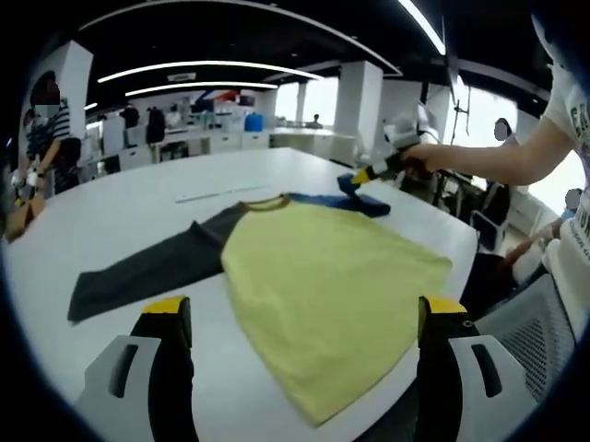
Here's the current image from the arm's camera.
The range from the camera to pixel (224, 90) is 480 centimeters.
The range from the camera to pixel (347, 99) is 365 centimeters.
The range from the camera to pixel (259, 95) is 534 centimeters.
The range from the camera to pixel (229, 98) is 500 centimeters.
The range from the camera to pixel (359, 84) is 330 centimeters.
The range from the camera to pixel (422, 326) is 7 centimeters.
